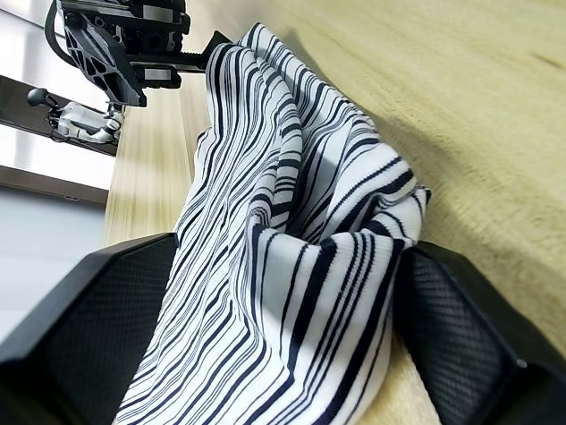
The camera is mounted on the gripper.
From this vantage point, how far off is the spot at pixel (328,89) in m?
0.131 m
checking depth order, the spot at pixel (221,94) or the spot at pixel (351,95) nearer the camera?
The spot at pixel (351,95)
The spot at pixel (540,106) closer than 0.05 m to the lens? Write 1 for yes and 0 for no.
0
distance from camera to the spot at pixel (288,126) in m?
0.134 m
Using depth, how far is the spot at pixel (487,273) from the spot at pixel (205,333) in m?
0.147 m
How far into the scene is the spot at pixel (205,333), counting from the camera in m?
0.160 m
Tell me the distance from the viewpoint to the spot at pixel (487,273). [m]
0.068 m
